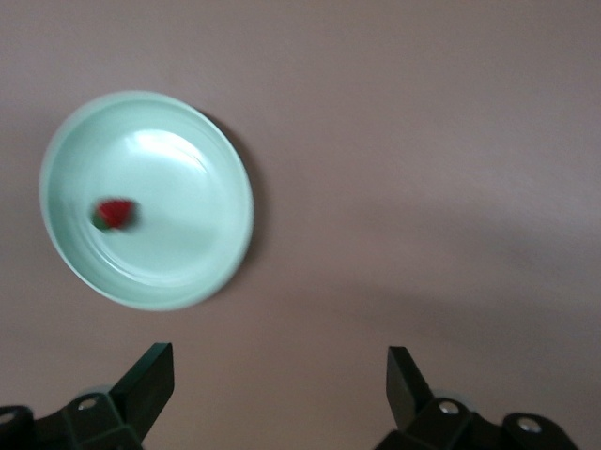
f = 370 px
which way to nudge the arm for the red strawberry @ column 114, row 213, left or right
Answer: Left
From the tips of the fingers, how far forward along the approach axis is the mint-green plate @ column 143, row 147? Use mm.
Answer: 191mm
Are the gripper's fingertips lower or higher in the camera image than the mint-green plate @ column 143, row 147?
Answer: Lower
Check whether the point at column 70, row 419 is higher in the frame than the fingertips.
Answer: No
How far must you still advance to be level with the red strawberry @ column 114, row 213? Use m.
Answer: 0.179m
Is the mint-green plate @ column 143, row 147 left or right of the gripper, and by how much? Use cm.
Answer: Left by 14.2cm
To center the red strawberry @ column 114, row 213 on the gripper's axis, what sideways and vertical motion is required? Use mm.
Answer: Left by 167mm, then up by 61mm
